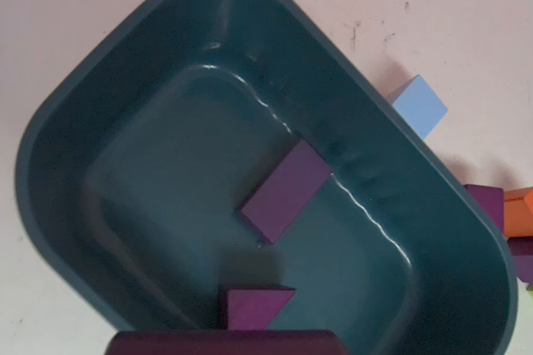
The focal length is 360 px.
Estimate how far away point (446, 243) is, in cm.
21.9
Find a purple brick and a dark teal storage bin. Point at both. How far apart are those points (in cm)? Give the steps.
Purple brick: at (282, 195), depth ~ 22.2 cm
Dark teal storage bin: at (217, 77), depth ~ 23.3 cm
Offset across the image ~ 8.3 cm
Depth offset = 23.3 - 22.2 = 1.1 cm
Distance = sqrt(offset across the image**2 + depth offset**2) = sqrt(8.3**2 + 1.1**2) = 8.4 cm
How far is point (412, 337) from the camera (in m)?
0.237
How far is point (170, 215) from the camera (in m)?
0.224
